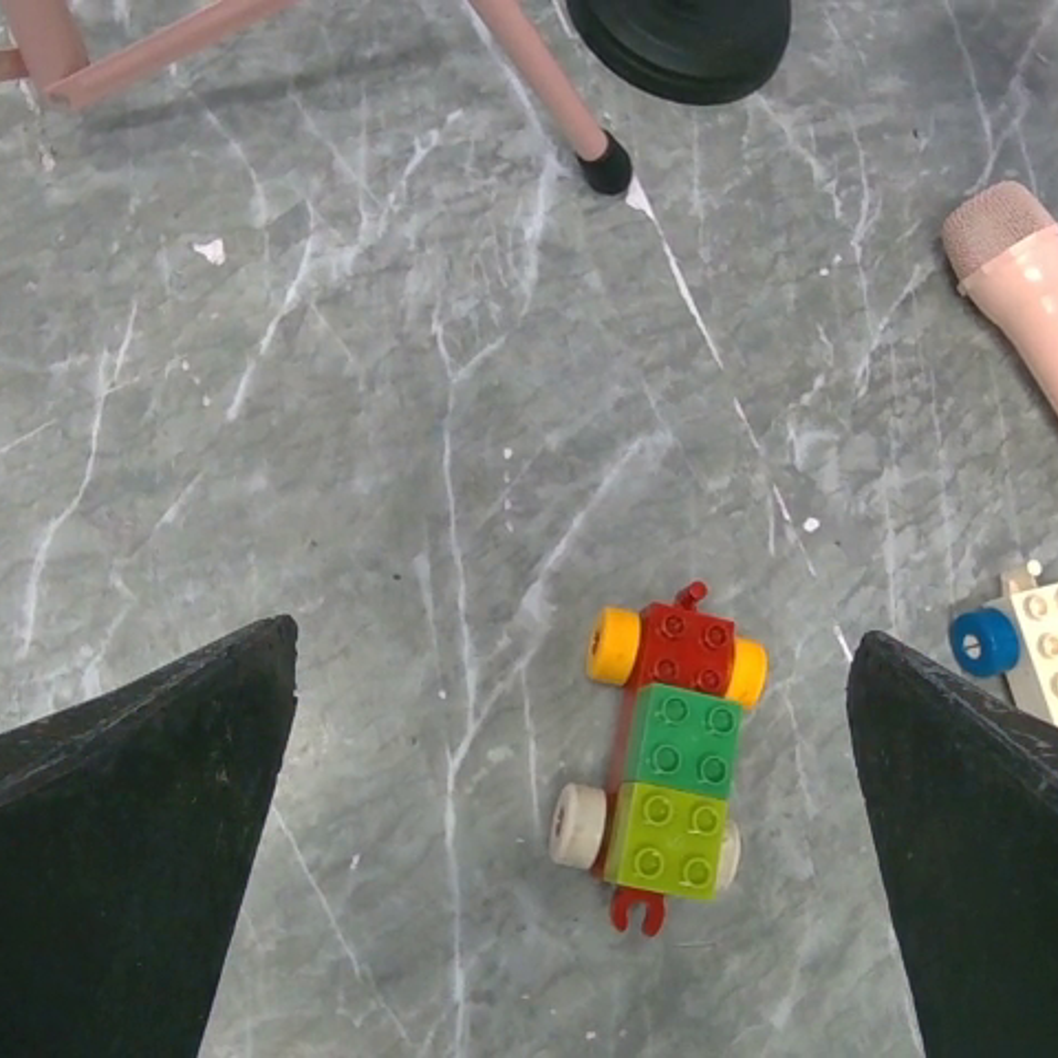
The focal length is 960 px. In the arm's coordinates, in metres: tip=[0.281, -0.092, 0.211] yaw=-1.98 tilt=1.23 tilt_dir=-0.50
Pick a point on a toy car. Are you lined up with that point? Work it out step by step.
Toy car: at (646, 832)
Spot straight below the gripper: (450, 766)
Gap right in the image ~ 0.058 m
Gap up in the image ~ -0.022 m
Image right, in the arm's axes = (cos(yaw), sin(yaw)) = (cos(-1.98), sin(-1.98)) = (-0.398, -0.917)
Image up, in the arm's axes = (-sin(yaw), cos(yaw)) = (0.917, -0.398)
Move = gap right * image right + gap up * image up = 0.058 * (-0.398, -0.917) + (-0.022) * (0.917, -0.398) = (-0.043, -0.044) m
New position = tip + move = (0.281, -0.092) + (-0.043, -0.044) = (0.238, -0.136) m
Length of the move = sqrt((-0.043)**2 + (-0.044)**2) = 0.062 m
Lined up (within 0.02 m)? 0.062 >= 0.02, so no
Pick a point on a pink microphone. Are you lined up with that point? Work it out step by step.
Pink microphone: at (1003, 236)
Spot straight below the gripper: (450, 766)
Gap right in the image ~ 0.218 m
Gap up in the image ~ 0.226 m
Image right, in the arm's axes = (cos(yaw), sin(yaw)) = (cos(-1.98), sin(-1.98)) = (-0.398, -0.917)
Image up, in the arm's axes = (-sin(yaw), cos(yaw)) = (0.917, -0.398)
Move = gap right * image right + gap up * image up = 0.218 * (-0.398, -0.917) + 0.226 * (0.917, -0.398) = (0.120, -0.290) m
New position = tip + move = (0.281, -0.092) + (0.120, -0.290) = (0.401, -0.382) m
Length of the move = sqrt(0.120**2 + (-0.290)**2) = 0.314 m
Lined up (within 0.02 m)? 0.314 >= 0.02, so no
